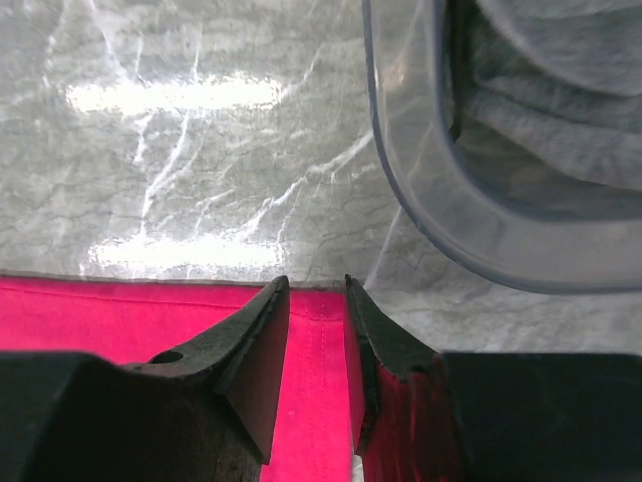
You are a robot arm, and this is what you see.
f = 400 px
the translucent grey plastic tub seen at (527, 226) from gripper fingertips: 8.3cm
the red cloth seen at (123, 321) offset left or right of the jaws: Left 9.6cm
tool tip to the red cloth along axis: 1.1cm
